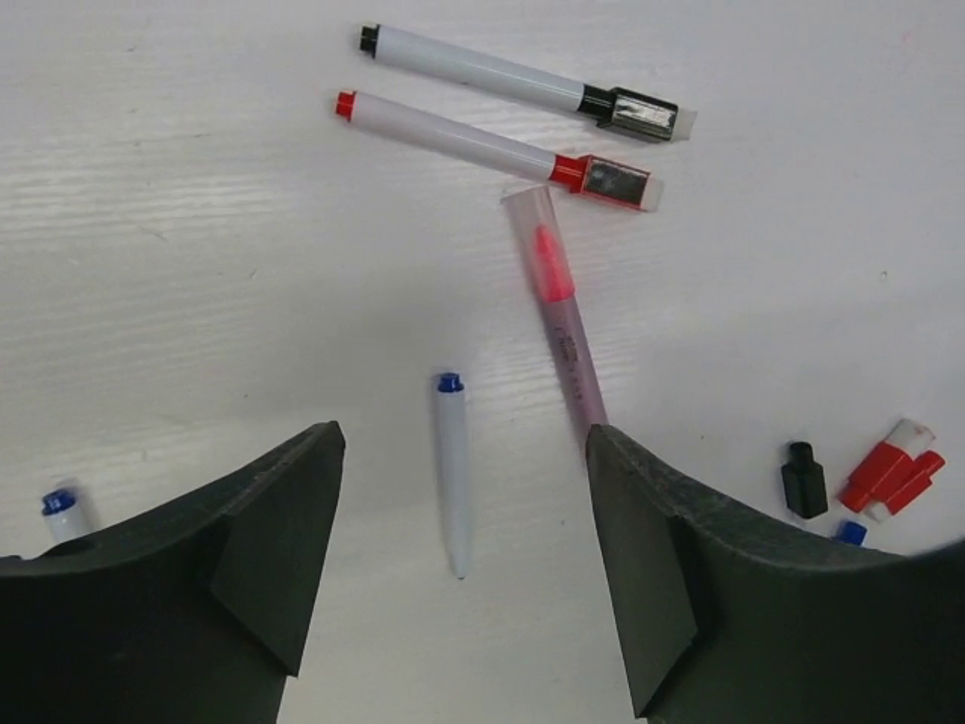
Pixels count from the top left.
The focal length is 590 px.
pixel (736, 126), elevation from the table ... 0.000 m.
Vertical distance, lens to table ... 0.205 m.
